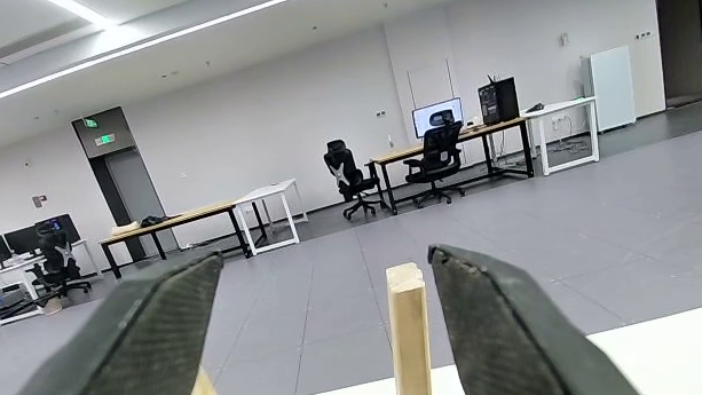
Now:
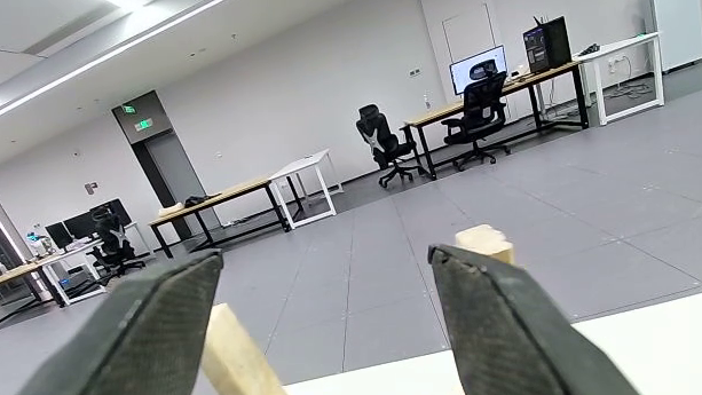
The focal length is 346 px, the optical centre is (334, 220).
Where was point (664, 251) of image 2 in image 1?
[596, 292]
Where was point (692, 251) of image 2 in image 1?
[620, 293]
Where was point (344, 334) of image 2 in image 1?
[297, 366]
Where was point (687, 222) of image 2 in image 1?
[616, 267]
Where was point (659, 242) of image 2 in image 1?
[591, 283]
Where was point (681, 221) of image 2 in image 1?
[611, 266]
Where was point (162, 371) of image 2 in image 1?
on the gripper
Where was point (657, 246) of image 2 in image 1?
[590, 288]
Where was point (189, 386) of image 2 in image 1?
on the gripper
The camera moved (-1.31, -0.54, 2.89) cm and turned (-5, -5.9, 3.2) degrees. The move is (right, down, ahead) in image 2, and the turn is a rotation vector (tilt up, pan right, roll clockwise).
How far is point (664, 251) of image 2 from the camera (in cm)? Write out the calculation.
In image 1: (596, 292)
Lens distortion: small
With the camera's turn undone = (596, 292) rotated by (5, 5.9, -3.2) degrees = (656, 249)
Parallax in x = 656 - 664 = -8 px, too small to triangulate
Estimated depth ~ 132.9 cm
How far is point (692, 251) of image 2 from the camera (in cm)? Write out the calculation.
In image 1: (620, 293)
Lens distortion: small
With the camera's turn undone = (620, 293) rotated by (5, 5.9, -3.2) degrees = (684, 249)
Parallax in x = 684 - 692 = -8 px, too small to triangulate
Estimated depth ~ 127.6 cm
